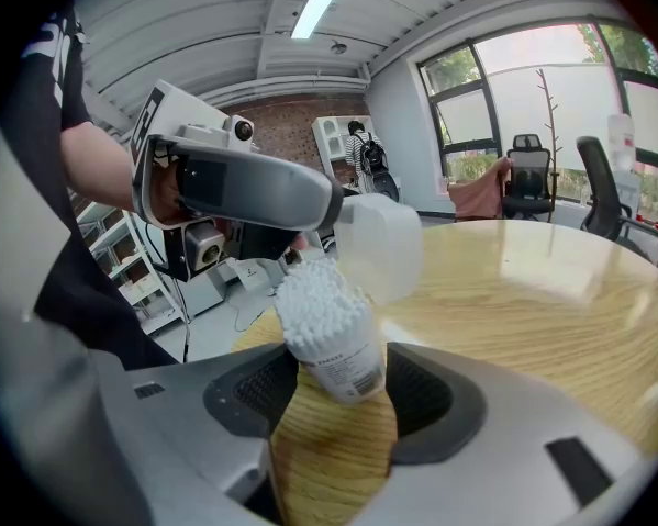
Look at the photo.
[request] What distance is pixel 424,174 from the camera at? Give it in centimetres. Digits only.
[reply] 231.1
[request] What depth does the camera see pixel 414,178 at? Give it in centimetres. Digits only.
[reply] 251.8
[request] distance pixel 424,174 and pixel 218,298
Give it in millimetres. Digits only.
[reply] 3623
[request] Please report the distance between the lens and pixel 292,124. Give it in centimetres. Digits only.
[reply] 216.3
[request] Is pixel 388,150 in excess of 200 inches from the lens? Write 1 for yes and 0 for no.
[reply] 0
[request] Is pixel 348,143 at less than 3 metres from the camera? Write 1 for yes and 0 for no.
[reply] 1
